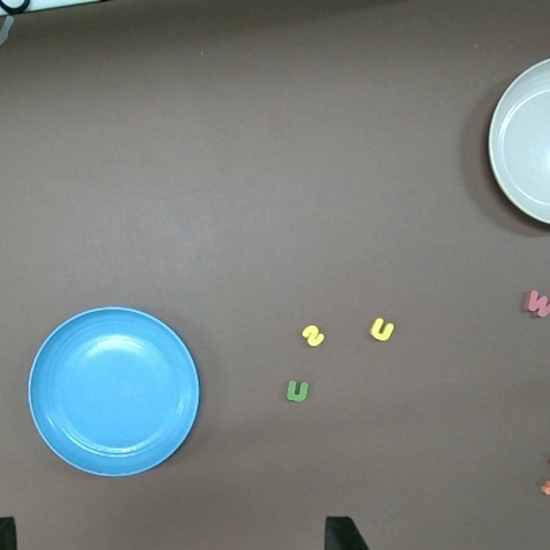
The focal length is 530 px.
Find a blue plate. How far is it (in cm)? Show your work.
Location: (114, 391)
Opposite edges: (29, 391), (199, 391)
Apparent span = 199 - 29 = 170 px
Real span: about 19.9 cm
Depth = focal length * real span / apparent span = 530 * 19.9 / 170 = 62.0 cm
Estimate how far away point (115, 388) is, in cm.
62.6
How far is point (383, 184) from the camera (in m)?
0.626
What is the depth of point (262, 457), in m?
0.638
